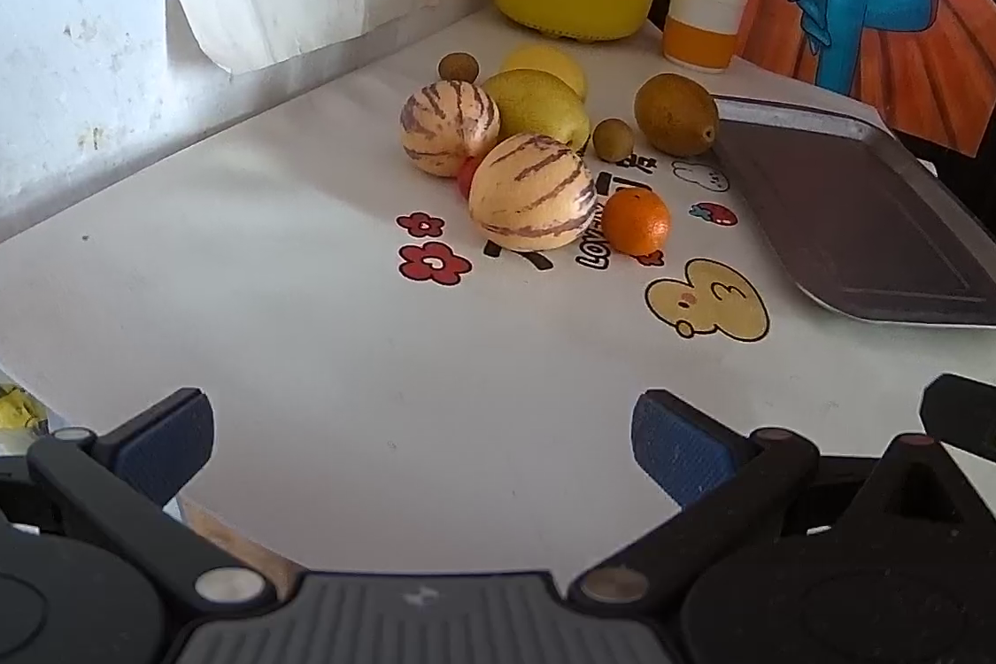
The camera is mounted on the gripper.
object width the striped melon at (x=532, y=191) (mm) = 52
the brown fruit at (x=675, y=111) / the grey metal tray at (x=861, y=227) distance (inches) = 5.8
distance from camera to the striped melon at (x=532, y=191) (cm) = 26.4
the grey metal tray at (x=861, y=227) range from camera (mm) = 352
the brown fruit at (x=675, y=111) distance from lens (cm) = 38.7
